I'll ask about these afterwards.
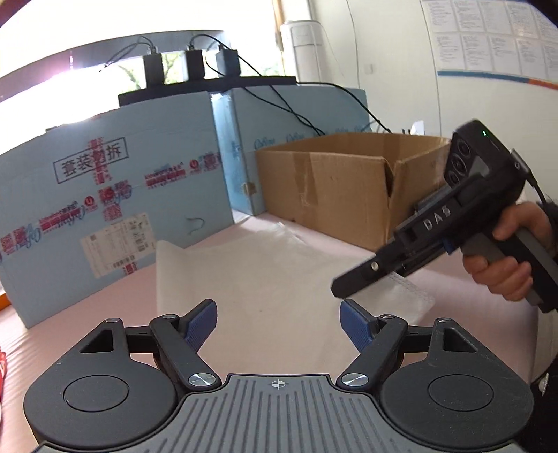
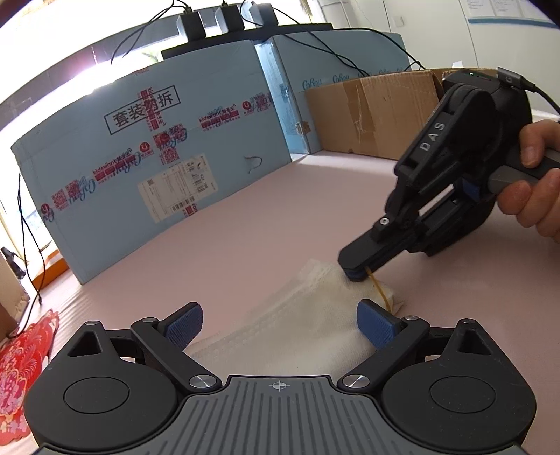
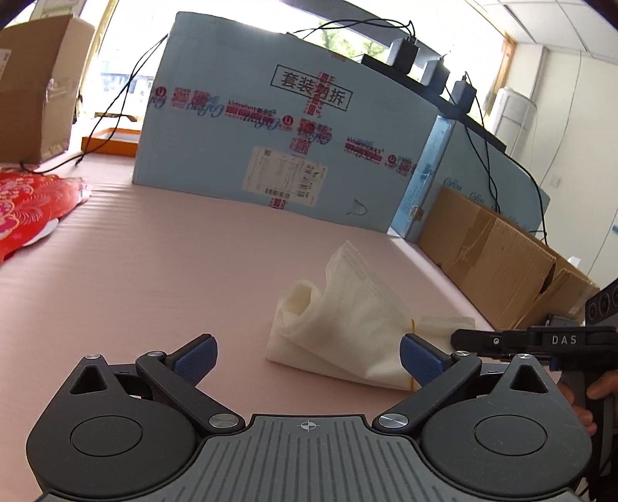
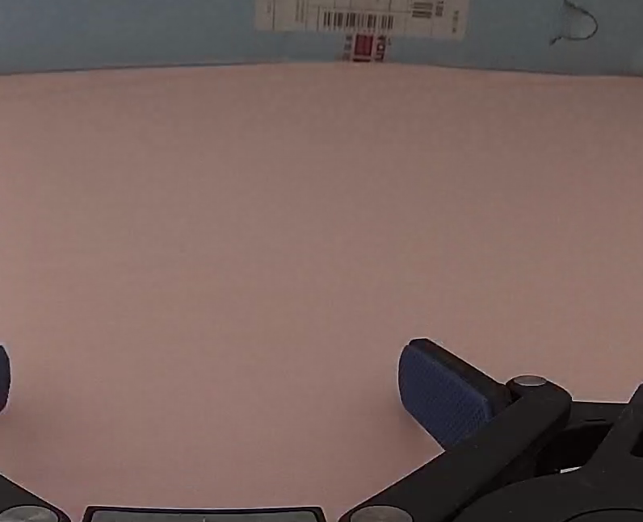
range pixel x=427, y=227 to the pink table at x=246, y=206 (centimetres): 7.0
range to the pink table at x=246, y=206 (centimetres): 22.8
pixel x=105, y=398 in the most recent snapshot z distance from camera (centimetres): 15.4
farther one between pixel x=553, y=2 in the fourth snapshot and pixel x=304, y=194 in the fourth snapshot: pixel x=553, y=2 in the fourth snapshot
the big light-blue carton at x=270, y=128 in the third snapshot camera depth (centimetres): 39.9
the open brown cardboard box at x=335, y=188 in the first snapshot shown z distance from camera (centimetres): 37.2
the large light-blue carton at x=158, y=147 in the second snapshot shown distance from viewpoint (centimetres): 37.7
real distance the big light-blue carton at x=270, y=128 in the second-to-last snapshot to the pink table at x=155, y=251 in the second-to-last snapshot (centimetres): 26.0
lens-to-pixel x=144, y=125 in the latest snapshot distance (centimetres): 26.9
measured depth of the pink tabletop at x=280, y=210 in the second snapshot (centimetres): 34.5
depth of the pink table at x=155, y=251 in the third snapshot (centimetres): 25.5
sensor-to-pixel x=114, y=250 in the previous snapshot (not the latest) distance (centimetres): 23.1
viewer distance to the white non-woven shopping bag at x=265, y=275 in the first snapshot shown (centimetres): 35.1
